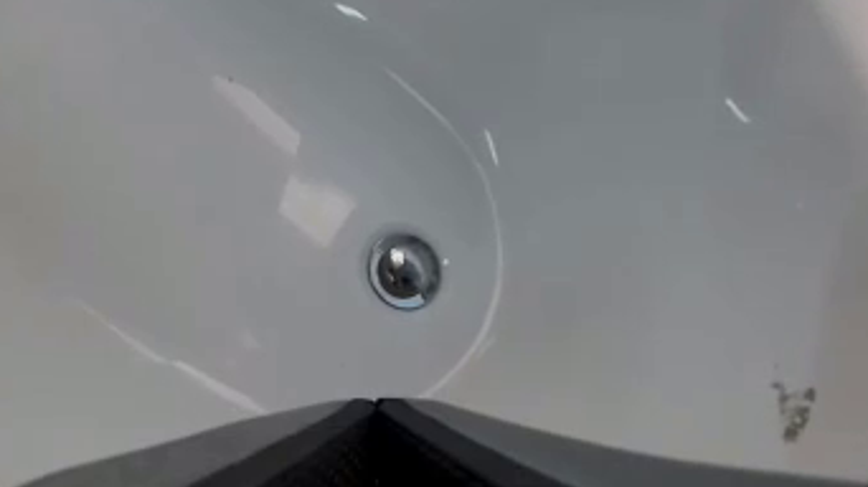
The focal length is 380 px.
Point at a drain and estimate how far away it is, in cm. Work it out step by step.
Location: (404, 267)
Edges: (404, 234), (404, 308)
Size in the image = 308 - 234 = 74 px
Physical size ≈ 6.7 cm
Depth = focal length × physical size / size in the image = 380 × 6.7 / 74 = 34.4 cm
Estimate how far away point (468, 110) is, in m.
0.374
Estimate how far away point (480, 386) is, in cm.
31.8
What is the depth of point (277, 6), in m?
0.355
